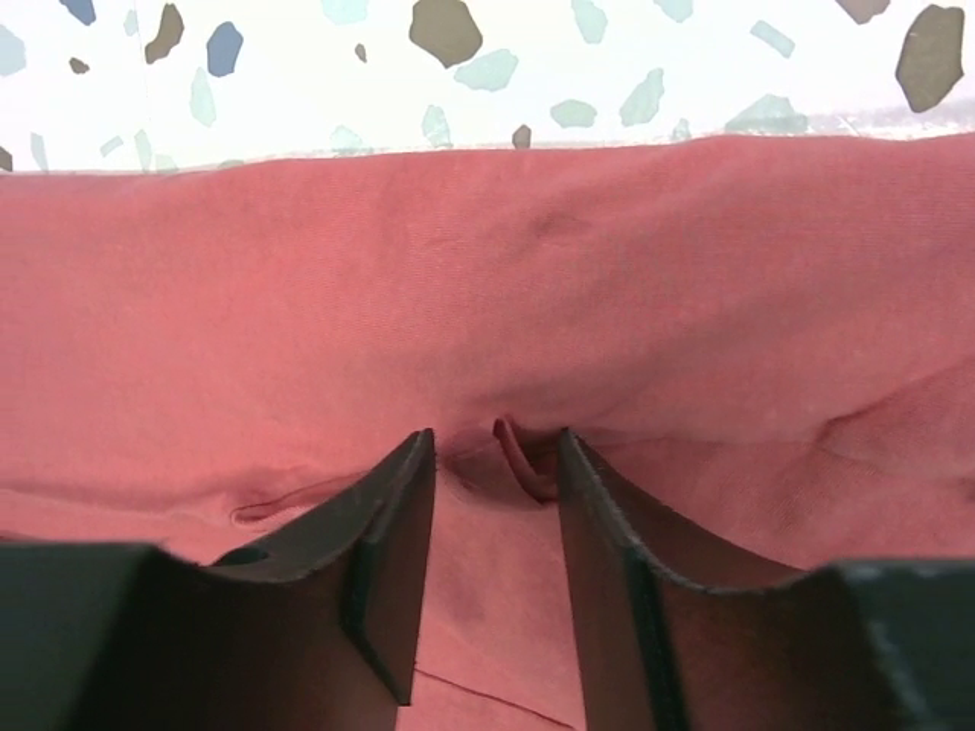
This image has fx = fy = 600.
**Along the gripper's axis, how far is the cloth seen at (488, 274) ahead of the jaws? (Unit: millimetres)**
29 mm

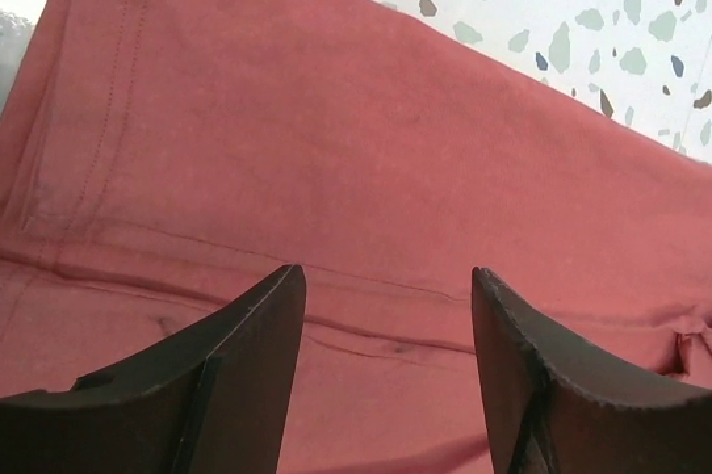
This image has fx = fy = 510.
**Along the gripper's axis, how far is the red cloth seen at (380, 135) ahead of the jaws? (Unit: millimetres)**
99 mm

